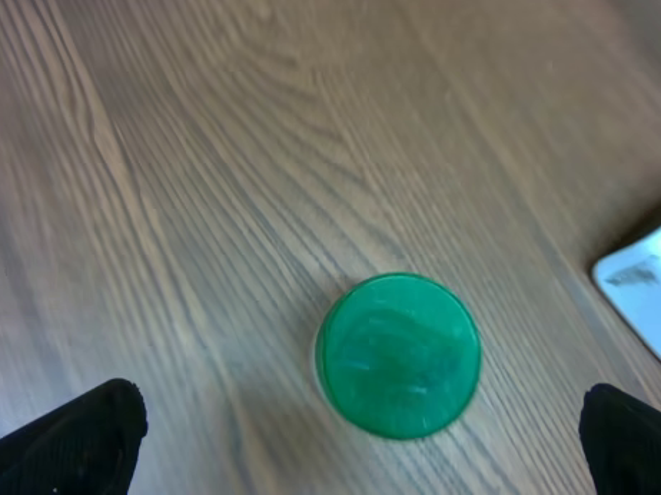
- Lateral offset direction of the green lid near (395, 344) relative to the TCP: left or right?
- Right
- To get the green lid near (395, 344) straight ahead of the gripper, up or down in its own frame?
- Down
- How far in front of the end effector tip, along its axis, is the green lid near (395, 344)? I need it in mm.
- 75 mm
